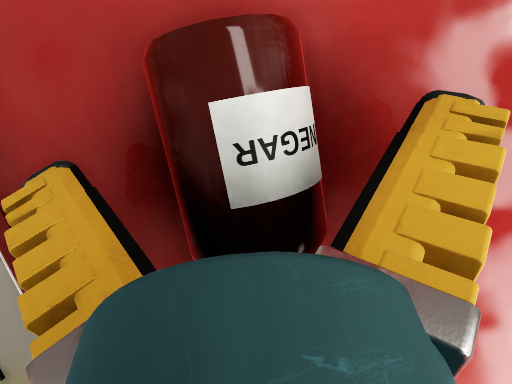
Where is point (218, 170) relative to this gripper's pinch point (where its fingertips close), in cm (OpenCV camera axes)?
(-0.7, 0.5, -2.6)

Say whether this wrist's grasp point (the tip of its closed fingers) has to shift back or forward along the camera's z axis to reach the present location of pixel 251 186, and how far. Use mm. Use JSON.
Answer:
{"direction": "back", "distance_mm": 27}

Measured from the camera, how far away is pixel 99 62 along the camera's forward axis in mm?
135

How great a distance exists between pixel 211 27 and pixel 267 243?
0.199 ft

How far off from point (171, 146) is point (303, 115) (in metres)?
0.041

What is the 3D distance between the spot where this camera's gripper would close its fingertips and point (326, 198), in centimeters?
4.6

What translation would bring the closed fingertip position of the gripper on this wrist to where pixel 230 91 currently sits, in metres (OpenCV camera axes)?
(-0.003, -0.016, -0.032)

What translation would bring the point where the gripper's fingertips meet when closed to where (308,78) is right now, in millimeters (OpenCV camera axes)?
(25, -36, 15)

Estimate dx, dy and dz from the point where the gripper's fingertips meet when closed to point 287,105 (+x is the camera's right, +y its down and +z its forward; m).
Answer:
(0.012, -0.014, -0.026)

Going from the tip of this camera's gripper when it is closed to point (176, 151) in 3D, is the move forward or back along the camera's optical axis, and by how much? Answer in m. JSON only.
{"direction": "back", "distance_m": 0.021}

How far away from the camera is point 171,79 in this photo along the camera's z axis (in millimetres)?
89

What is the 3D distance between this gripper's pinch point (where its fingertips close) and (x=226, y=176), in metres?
0.028

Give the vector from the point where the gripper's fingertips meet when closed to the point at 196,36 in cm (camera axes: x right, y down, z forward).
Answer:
(-1.2, -2.9, -3.5)

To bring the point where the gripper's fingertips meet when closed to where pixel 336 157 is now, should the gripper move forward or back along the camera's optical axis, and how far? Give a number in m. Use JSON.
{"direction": "forward", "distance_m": 0.022}

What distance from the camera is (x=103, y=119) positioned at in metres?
0.140

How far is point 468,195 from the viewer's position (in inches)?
2.68

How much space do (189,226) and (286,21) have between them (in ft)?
0.225

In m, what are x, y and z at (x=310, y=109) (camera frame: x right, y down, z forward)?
(0.017, -0.026, 0.102)

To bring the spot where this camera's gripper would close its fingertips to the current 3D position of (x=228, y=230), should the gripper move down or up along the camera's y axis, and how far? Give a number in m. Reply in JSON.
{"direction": "down", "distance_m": 0.022}

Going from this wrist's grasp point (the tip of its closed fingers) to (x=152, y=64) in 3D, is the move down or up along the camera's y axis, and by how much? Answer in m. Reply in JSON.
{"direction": "up", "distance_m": 0.025}
